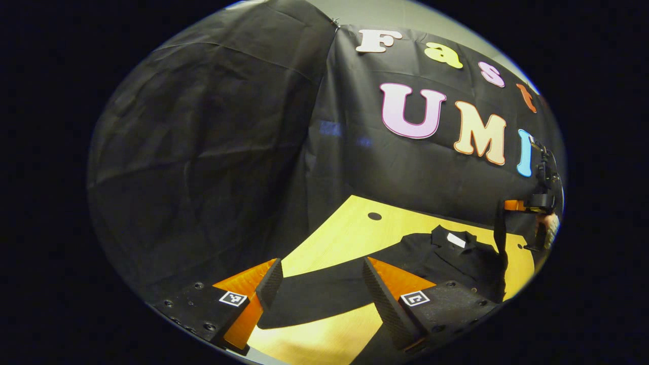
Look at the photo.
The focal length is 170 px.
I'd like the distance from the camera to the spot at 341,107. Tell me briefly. 76.1 centimetres from the camera.
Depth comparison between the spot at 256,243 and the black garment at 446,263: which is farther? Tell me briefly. The spot at 256,243 is further.
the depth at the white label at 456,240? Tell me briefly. It's roughly 37.8 centimetres from the lens.
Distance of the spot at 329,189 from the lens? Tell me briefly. Depth: 87.6 centimetres.
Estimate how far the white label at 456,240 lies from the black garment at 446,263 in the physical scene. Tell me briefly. About 19.3 centimetres.
